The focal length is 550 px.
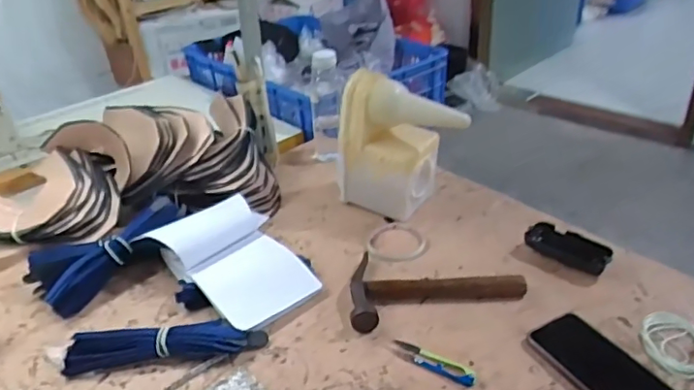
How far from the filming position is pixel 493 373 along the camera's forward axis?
1.974ft

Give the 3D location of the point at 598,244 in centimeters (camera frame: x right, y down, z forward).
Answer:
(34.9, 6.9, 76.2)

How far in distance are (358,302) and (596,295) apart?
0.306 metres

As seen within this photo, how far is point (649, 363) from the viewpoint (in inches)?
24.06

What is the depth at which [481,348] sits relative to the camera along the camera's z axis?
0.632m

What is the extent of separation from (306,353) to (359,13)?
106.5 cm

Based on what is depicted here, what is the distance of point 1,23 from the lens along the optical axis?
2030 mm

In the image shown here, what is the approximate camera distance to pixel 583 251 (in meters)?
0.749

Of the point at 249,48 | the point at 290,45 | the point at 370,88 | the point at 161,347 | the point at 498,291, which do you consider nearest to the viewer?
the point at 161,347

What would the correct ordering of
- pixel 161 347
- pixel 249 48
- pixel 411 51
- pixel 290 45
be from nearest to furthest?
1. pixel 161 347
2. pixel 249 48
3. pixel 411 51
4. pixel 290 45

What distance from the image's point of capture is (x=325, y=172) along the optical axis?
965 millimetres

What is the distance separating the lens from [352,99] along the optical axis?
0.803 metres

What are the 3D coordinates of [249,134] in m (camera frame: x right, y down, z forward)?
(-0.162, -0.101, 0.915)

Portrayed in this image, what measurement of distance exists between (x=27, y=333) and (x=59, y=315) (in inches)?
1.55

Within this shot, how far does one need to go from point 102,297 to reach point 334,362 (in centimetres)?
33.3

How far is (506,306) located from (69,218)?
0.620 metres

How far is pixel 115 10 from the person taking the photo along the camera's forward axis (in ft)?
6.875

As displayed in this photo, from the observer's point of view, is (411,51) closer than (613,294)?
No

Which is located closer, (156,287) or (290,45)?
(156,287)

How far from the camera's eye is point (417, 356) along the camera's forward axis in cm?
62.6

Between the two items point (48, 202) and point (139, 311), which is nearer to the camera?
point (139, 311)

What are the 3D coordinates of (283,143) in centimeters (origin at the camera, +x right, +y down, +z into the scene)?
(-12.8, -10.5, 111.3)

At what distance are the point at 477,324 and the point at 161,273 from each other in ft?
1.422
